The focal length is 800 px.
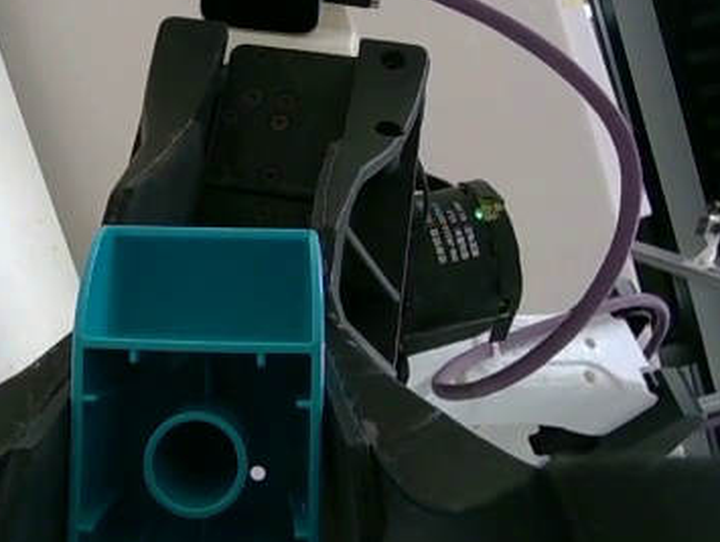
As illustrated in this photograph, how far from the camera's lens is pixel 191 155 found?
0.203m

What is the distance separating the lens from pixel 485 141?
0.814m

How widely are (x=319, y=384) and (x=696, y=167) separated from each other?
3946mm

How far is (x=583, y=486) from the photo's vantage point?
43mm

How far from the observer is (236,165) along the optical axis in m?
0.235

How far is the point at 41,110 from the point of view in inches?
30.33

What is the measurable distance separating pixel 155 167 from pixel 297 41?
12.1 centimetres

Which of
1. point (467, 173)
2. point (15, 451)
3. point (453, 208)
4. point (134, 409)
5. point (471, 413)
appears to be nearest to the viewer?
point (15, 451)

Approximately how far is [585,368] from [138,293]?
366 mm

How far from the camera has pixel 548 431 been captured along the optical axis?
1.642 feet

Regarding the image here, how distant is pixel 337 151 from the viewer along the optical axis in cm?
19.1

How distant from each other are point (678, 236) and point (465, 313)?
3.729 m

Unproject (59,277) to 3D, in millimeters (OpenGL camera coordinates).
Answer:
(-277, -6, -704)

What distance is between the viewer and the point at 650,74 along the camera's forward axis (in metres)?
3.637

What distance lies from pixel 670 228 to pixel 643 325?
3.502m

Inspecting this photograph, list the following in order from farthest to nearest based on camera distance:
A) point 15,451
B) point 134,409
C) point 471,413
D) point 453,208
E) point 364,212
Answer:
point 471,413 → point 453,208 → point 364,212 → point 134,409 → point 15,451

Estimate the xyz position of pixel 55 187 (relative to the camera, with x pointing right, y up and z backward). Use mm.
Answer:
(-313, 85, -782)

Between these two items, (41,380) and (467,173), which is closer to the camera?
(41,380)

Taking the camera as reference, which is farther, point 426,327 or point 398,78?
point 426,327

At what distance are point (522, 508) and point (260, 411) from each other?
0.236ft

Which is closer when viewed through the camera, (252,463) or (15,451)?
(15,451)

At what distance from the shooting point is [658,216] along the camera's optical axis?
147.91 inches

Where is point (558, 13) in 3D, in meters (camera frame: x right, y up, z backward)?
(0.195, 0.256, -0.806)
